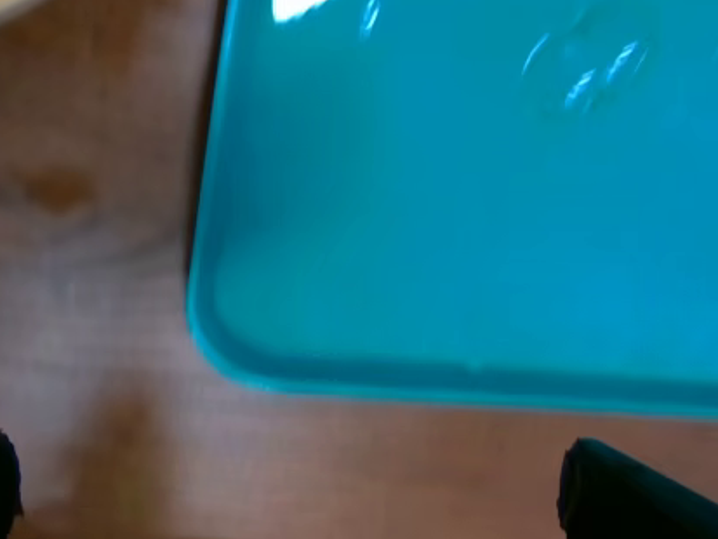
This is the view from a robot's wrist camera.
- the depth at the point at (661,426)? Use a full sentence.
- Seen from the camera, the point at (661,426) lies at a depth of 37 centimeters.
- Which is nearer to the camera, would you say: the point at (689,246) or the point at (334,286)? Use a full sentence.
- Checking the point at (689,246) against the point at (334,286), the one with less depth is the point at (334,286).
- So which is further, the point at (292,51) or the point at (604,306)? Use a full sentence.
- From the camera's viewpoint, the farther of the point at (292,51) and the point at (604,306) is the point at (604,306).
- The point at (106,339) vs the point at (708,141): is the first one farther from the camera? (Y/N)
- N
- What's the as-the-crow-flies distance from the point at (708,141) to the point at (661,426)? Use a full sentence.
- The point at (661,426) lies at a distance from the point at (708,141) of about 18 centimeters.
- Quick check: how far is the point at (689,246) from the point at (604,306)? Reply in plain English.
- Straight-line distance, the point at (689,246) to the point at (604,306): 5 centimeters.
